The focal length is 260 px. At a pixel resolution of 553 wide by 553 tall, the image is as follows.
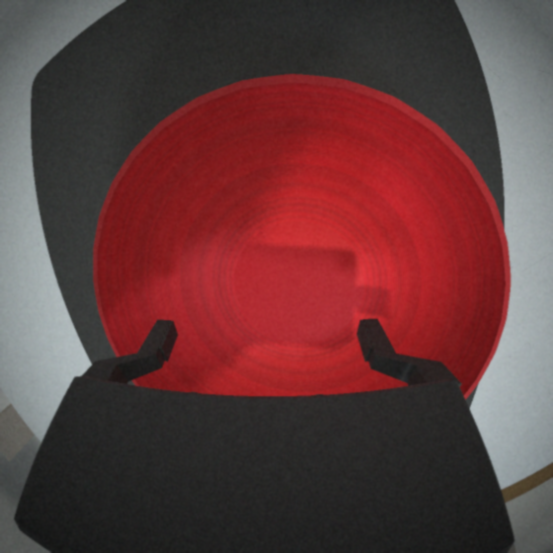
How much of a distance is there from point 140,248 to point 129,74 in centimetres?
12.4

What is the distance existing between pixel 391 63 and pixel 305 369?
18.5cm

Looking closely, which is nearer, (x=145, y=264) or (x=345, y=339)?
(x=145, y=264)

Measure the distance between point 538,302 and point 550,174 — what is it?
9.1cm

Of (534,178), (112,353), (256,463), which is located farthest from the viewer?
(112,353)

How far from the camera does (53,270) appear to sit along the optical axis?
18.5 centimetres

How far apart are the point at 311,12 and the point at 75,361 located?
14.65 inches

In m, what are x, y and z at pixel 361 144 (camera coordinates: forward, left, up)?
(0.090, -0.033, 0.051)

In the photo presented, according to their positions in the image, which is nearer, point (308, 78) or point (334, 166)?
point (308, 78)

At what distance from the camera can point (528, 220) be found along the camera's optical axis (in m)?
0.109

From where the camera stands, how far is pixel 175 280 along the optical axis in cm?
13.9

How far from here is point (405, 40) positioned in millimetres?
90

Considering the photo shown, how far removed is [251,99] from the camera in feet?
0.242

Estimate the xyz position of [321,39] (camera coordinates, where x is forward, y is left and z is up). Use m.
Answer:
(0.099, -0.024, 0.127)

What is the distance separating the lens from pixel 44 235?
0.174m

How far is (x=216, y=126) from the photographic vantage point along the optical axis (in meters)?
0.087

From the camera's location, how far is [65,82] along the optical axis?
12.4 cm

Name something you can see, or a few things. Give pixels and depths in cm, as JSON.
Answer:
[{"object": "bowl", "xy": [300, 242], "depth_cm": 13.5}]
